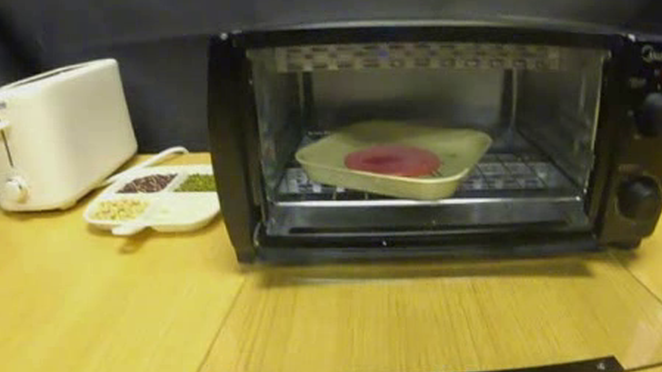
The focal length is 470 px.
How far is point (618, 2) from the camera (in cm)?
61.7
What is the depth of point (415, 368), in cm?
24.6
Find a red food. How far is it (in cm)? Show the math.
Position in the image: (389, 160)
Edges: (345, 160), (440, 160)
Size in the image = 440 - 345 = 95 px
Actual size ≈ 7.7 cm
Distance = focal length * actual size / size in the image = 470 * 7.7 / 95 = 38.1 cm
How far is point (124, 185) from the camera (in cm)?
49.5
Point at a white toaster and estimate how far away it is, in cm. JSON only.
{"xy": [49, 118], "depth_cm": 42.1}
